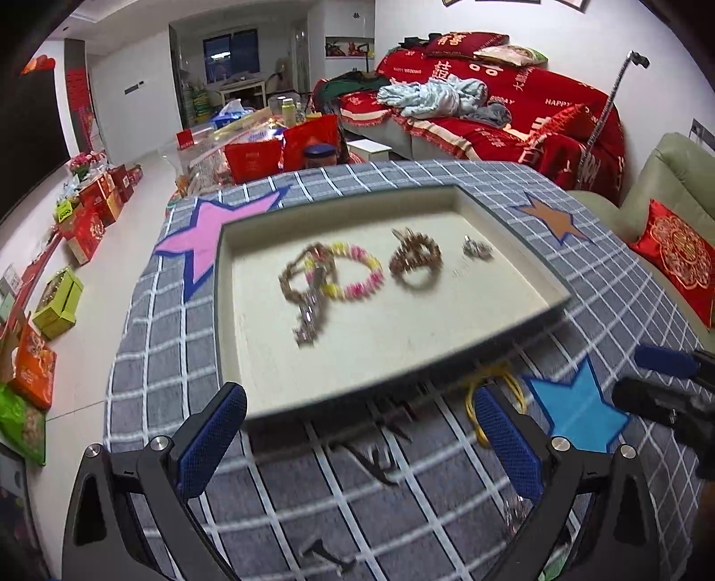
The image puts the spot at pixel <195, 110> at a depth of 3607 mm.
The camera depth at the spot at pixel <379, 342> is 201 mm.
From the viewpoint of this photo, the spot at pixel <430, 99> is 1188 mm away.
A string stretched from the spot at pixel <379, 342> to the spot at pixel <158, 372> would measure 184 mm.
